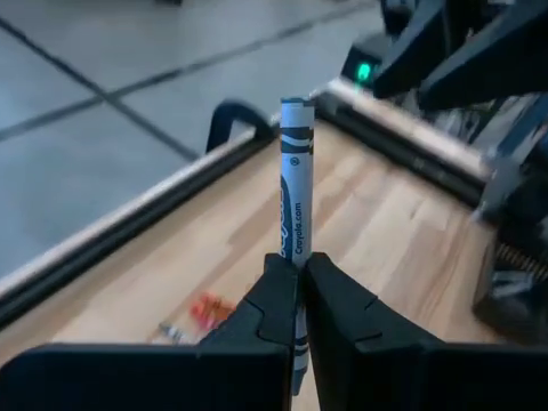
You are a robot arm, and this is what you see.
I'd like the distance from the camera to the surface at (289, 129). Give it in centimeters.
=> Approximately 9.2 cm.
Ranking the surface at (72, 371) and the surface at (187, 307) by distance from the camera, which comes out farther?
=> The surface at (187, 307).
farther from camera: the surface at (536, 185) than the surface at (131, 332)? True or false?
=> True.
